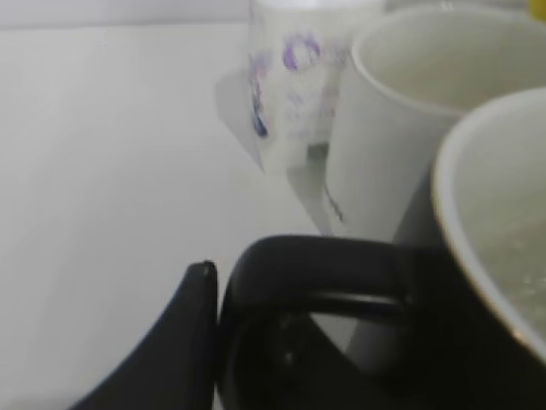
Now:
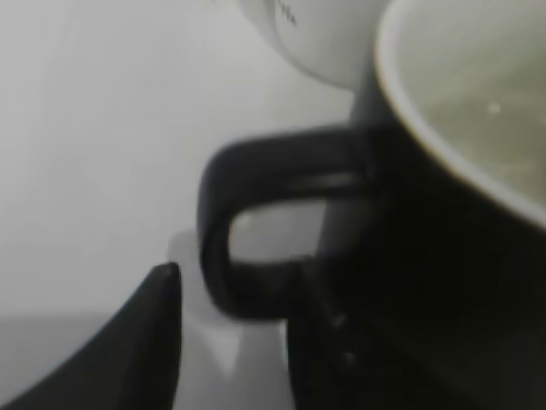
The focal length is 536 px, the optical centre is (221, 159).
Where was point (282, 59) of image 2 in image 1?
hidden
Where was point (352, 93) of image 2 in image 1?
hidden
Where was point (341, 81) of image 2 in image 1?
hidden
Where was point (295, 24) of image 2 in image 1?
[342, 218]
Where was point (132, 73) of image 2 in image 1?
[188, 247]
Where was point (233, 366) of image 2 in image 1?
out of view
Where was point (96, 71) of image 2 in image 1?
[155, 242]
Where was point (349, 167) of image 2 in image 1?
moved
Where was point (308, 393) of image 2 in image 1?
on the gripper
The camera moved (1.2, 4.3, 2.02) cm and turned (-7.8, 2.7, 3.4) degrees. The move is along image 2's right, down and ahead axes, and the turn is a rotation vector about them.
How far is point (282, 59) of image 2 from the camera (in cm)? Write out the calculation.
Match in image 1: hidden, so can't triangulate
Depth by eye ≈ 22.1 cm
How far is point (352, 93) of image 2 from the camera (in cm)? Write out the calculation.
Match in image 1: hidden, so can't triangulate
Depth by eye ≈ 20.6 cm
